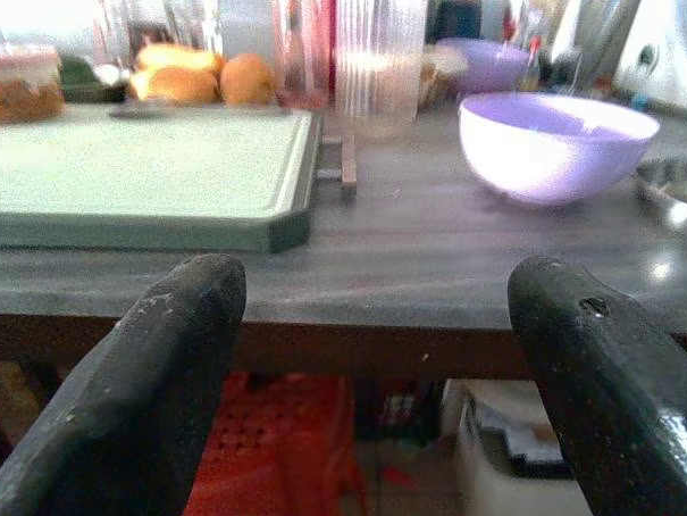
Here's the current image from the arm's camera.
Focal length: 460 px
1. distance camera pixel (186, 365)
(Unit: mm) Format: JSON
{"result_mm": 69}
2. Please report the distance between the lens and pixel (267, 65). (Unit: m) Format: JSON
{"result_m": 0.569}
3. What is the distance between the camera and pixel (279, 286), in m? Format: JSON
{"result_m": 0.245}
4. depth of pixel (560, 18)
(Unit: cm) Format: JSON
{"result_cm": 73.1}
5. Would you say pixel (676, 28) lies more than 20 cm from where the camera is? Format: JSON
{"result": true}
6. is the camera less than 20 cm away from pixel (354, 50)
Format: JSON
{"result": false}
